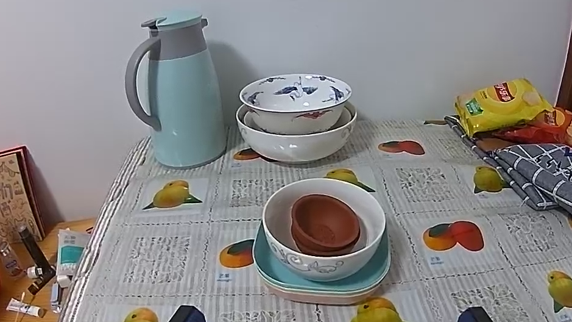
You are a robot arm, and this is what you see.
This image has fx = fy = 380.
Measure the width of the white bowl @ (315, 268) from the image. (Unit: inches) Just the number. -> 4.7
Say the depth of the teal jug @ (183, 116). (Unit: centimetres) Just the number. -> 53.0
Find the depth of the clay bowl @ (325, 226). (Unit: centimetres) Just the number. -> 40.0
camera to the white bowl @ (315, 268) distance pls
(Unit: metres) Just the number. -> 0.341
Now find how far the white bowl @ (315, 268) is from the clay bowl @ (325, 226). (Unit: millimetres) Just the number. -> 69
